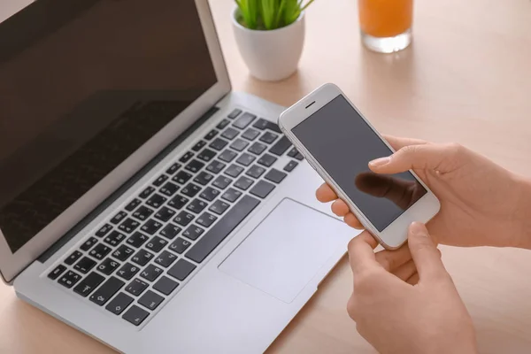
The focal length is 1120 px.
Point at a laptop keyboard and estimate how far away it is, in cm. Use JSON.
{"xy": [179, 219], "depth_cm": 95.9}
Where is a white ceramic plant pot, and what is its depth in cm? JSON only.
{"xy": [271, 49], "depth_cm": 106.0}
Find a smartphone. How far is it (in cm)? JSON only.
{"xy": [350, 165], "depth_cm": 89.1}
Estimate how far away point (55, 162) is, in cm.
94.3
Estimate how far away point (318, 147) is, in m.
0.890
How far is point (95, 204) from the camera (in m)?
0.977
